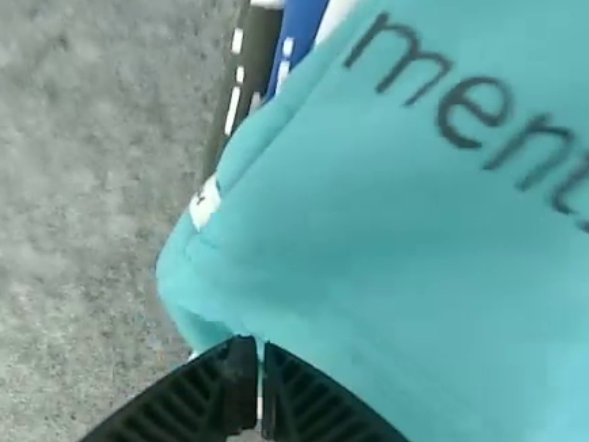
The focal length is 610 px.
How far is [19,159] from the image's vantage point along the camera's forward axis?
0.681 feet

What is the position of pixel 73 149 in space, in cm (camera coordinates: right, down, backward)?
(-7.3, -2.4, -20.7)

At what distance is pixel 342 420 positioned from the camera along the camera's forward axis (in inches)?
4.00

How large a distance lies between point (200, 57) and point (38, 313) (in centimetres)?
10.9

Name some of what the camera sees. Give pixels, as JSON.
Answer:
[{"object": "teal shirt", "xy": [463, 243]}]

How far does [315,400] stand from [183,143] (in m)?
0.12

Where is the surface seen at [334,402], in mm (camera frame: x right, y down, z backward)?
(7, 32, -107)

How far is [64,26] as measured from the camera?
0.20m

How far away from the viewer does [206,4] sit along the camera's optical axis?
7.66 inches

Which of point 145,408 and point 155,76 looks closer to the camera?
point 145,408

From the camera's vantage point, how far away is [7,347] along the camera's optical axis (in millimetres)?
226

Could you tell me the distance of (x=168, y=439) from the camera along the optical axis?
0.315ft

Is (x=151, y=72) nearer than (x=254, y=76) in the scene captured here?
No

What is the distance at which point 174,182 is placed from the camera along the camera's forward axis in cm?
21.0

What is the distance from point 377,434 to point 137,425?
0.04 metres

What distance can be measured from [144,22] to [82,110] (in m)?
0.04

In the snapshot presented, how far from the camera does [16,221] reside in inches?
8.40
